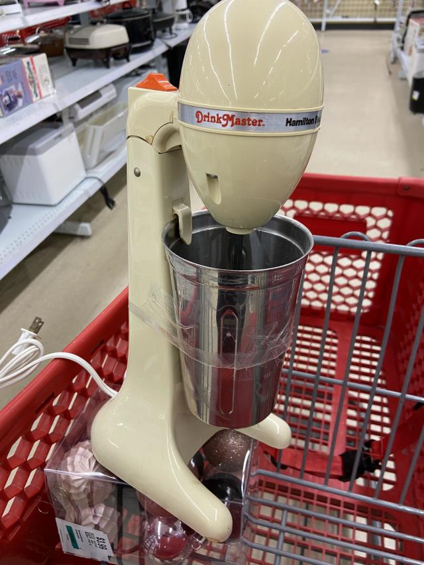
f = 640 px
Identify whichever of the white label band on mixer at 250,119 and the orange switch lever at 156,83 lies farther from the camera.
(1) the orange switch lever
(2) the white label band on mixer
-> (1)
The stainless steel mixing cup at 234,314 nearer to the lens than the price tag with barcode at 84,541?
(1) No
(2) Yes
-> (2)
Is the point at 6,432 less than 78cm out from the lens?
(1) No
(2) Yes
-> (2)
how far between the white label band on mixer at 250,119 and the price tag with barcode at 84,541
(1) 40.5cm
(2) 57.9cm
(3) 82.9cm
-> (1)
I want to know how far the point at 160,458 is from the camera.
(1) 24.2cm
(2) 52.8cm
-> (2)
